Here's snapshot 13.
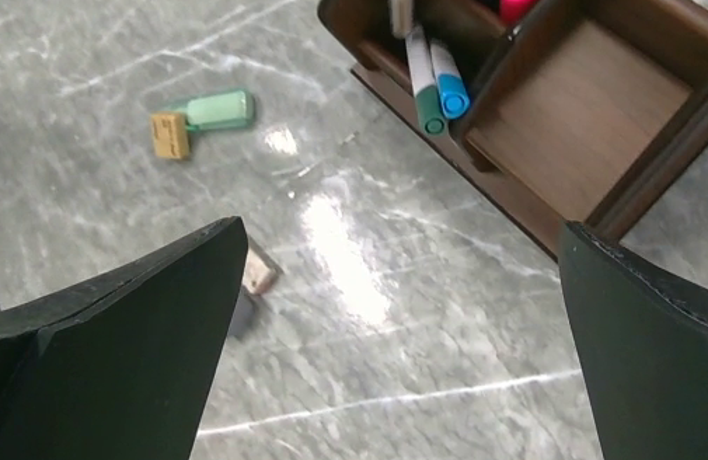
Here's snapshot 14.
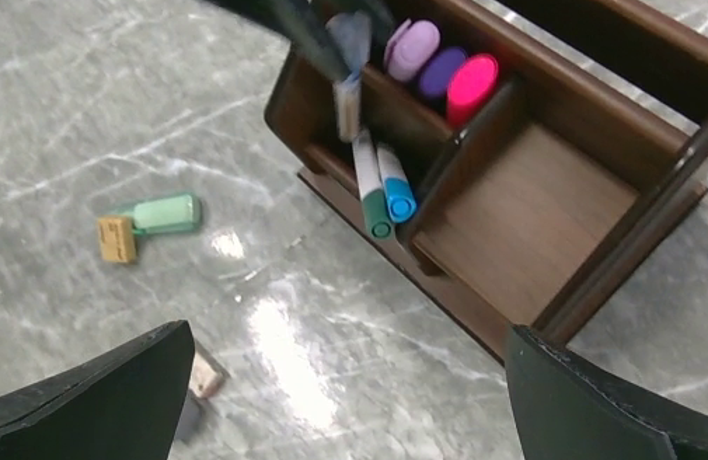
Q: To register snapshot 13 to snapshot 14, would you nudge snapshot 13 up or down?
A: down
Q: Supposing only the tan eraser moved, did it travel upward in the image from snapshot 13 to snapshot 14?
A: no
